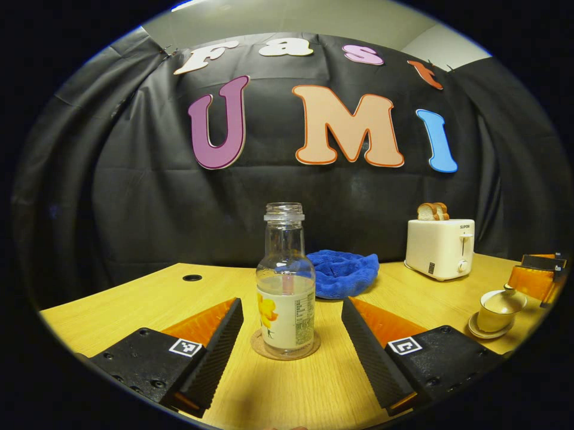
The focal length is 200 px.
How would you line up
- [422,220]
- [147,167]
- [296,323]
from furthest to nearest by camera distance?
[147,167] > [422,220] > [296,323]

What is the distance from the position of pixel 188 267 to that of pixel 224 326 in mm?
531

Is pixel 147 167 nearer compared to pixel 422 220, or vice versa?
pixel 422 220

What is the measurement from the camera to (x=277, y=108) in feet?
1.665

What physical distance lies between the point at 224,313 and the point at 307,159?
47.6cm

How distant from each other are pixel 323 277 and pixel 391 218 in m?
0.319

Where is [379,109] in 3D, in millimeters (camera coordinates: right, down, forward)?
(302, -400, 490)

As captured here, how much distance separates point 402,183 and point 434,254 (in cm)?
26.6

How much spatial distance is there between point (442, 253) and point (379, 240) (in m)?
0.216

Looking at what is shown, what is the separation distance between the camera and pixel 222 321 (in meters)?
0.105

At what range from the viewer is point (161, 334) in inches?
2.72

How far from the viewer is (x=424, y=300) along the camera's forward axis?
0.253 metres

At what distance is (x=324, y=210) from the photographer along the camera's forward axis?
521mm

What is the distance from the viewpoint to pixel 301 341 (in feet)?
0.528

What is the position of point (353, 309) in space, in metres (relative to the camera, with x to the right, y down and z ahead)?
(0.050, 0.080, 0.122)

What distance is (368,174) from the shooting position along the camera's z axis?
50.7 cm

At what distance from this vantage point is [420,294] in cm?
28.1

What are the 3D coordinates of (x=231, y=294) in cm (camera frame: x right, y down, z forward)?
(-11.6, 18.7, 35.4)

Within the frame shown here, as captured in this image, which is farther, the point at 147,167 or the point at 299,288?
the point at 147,167

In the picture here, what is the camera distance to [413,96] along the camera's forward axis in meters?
0.481

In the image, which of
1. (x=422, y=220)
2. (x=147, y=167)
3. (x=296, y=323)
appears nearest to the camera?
(x=296, y=323)

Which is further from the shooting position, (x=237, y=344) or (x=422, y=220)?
(x=422, y=220)

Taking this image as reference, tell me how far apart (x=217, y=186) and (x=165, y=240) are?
0.911ft
